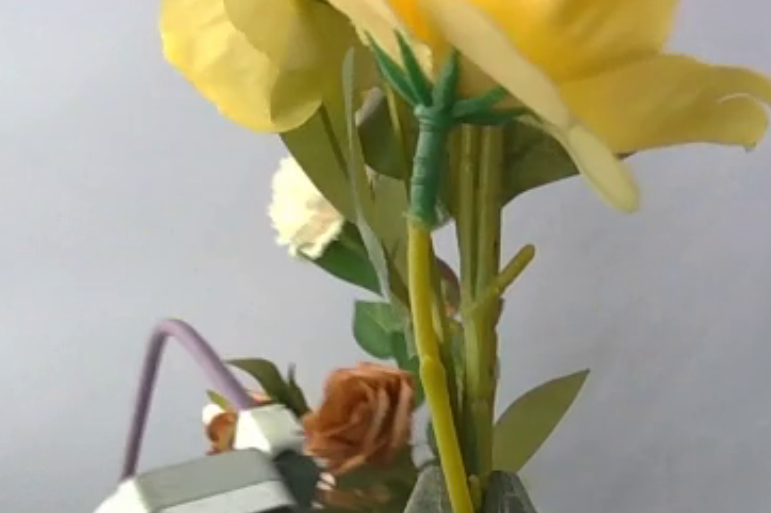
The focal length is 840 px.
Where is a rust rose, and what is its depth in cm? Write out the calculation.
Position in the image: (356, 428)
Endpoints: (350, 368), (370, 464)
Span in pixels = sqrt((370 - 350)**2 + (464 - 368)**2) = 98 px
Actual span ~ 3.9 cm
Distance from the camera = focal length * actual span / span in pixels = 840 * 3.9 / 98 = 33.4 cm
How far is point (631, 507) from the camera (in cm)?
72.9
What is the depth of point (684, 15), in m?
0.646
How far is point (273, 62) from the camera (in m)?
0.116
